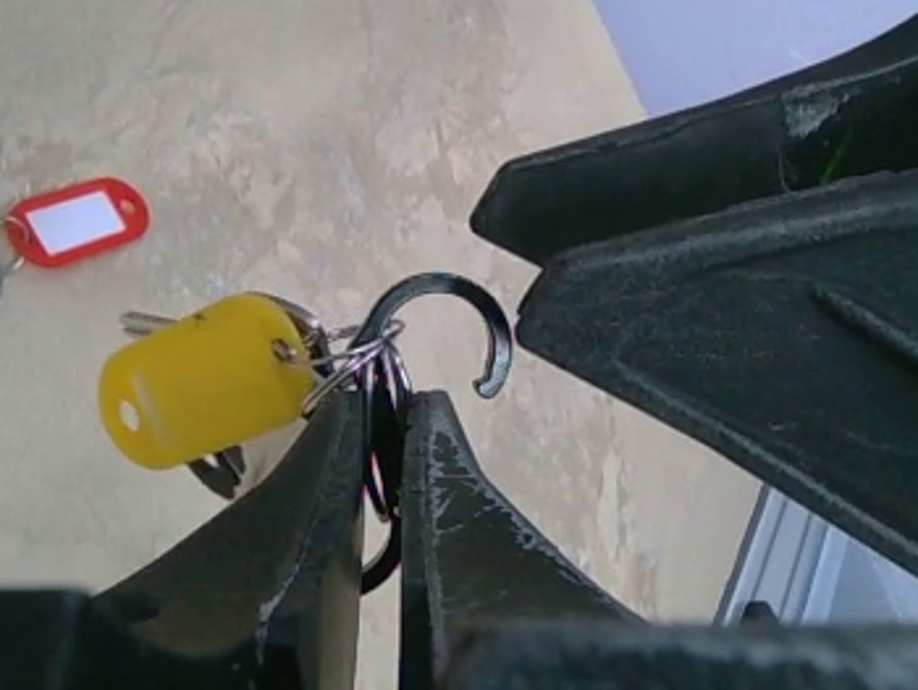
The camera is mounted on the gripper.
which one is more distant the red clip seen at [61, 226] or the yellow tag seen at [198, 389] the red clip
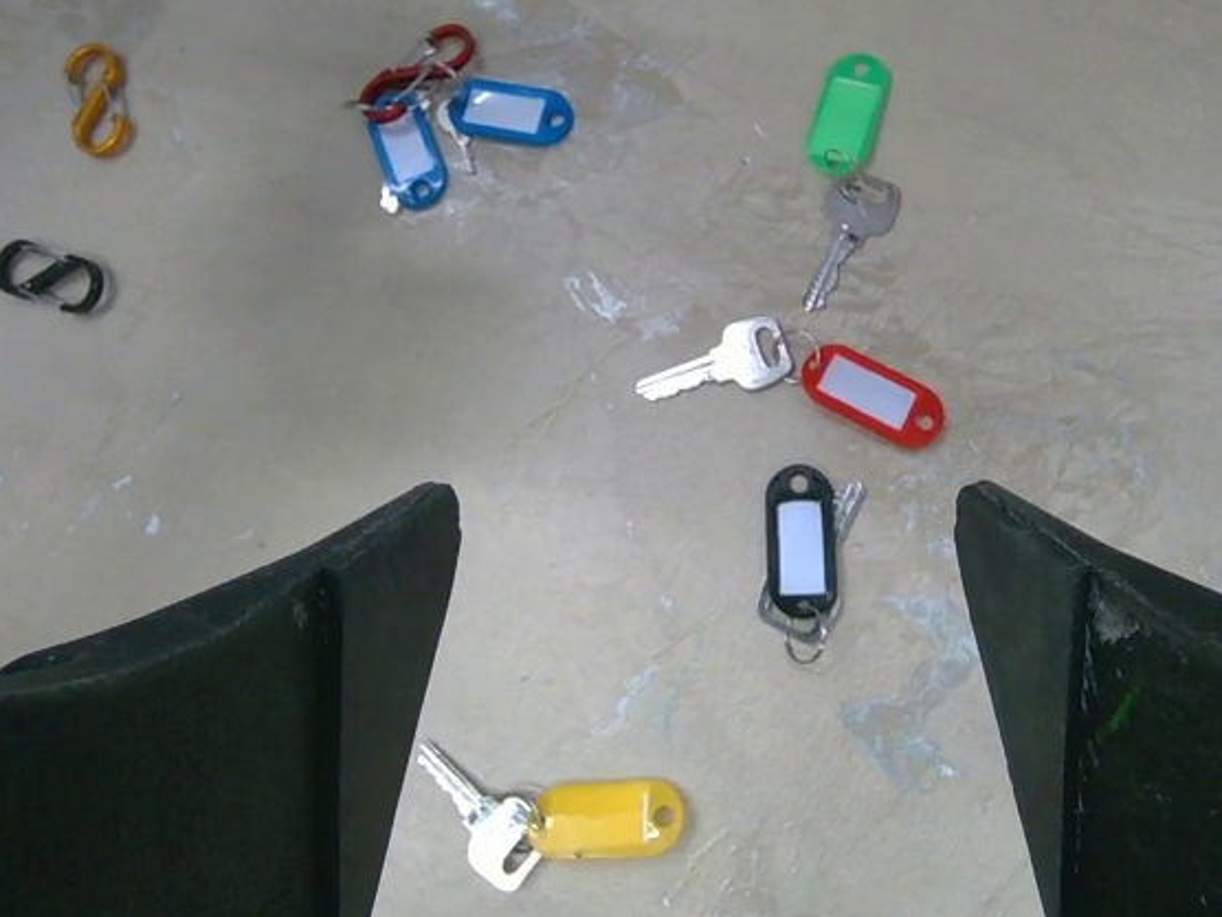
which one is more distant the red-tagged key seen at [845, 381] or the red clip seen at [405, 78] the red clip
